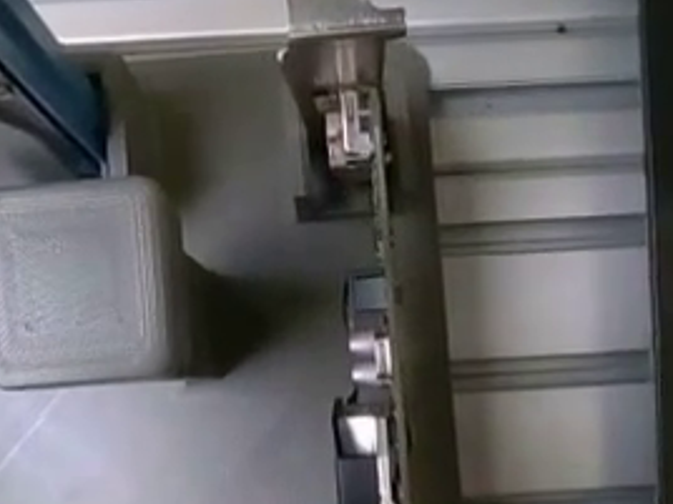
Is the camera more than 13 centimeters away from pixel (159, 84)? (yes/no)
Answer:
yes
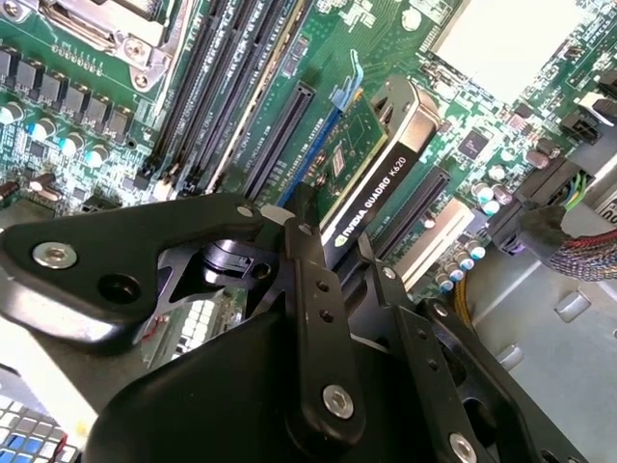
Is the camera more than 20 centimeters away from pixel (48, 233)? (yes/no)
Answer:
no
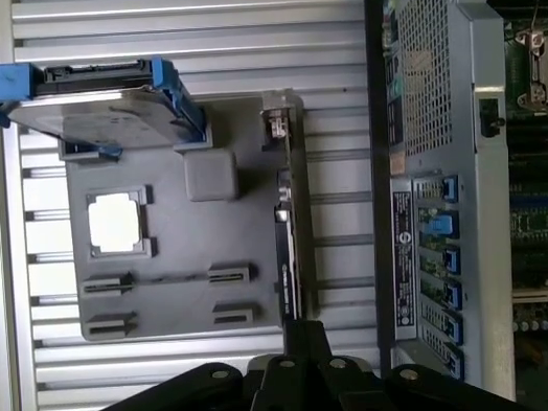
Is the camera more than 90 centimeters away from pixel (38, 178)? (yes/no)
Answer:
no
